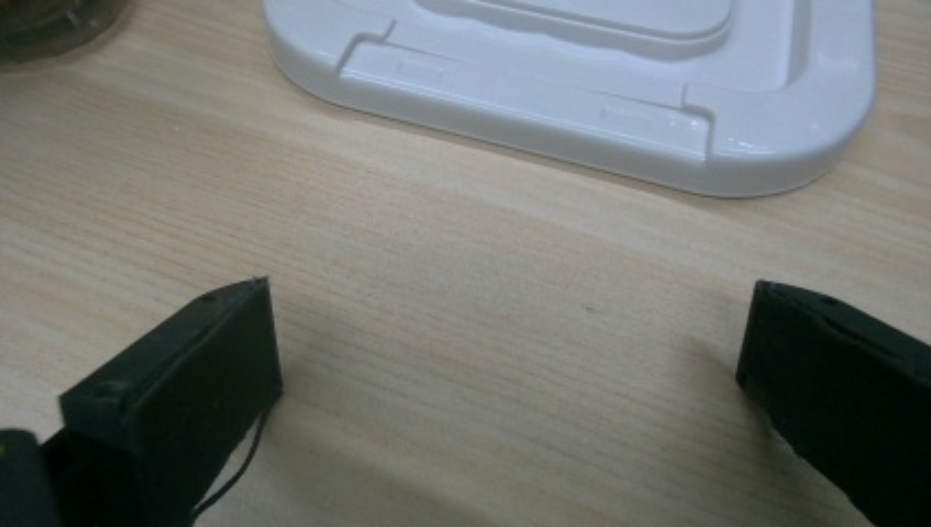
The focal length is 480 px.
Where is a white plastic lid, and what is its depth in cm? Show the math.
Pixel: (699, 95)
Edges: (323, 97), (870, 97)
Size in pixels = 870 - 323 = 547 px
Physical size ≈ 13.8 cm
Depth = focal length × physical size / size in pixels = 480 × 13.8 / 547 = 12.1 cm
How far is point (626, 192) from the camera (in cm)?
11.7
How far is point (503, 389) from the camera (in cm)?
9.5
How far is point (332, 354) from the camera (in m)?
0.10
